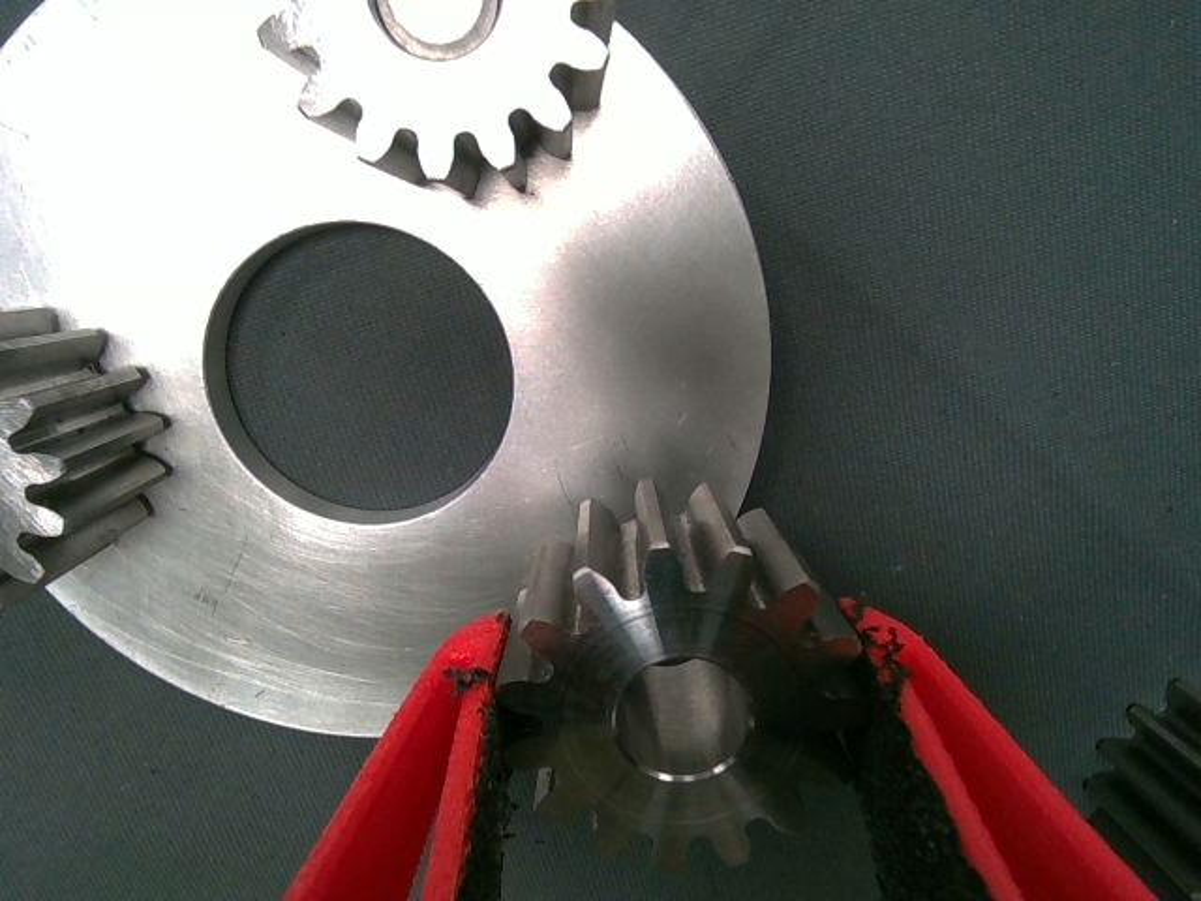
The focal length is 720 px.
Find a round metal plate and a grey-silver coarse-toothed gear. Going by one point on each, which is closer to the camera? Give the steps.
Round metal plate: at (160, 154), depth ~ 11.0 cm
Grey-silver coarse-toothed gear: at (678, 657), depth ~ 7.8 cm
Comparison: 7.8 < 11.0
Answer: grey-silver coarse-toothed gear
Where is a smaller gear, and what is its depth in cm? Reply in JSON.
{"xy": [77, 473], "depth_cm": 10.3}
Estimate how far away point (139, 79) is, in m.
0.108
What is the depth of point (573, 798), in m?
0.083
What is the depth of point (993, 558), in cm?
14.7
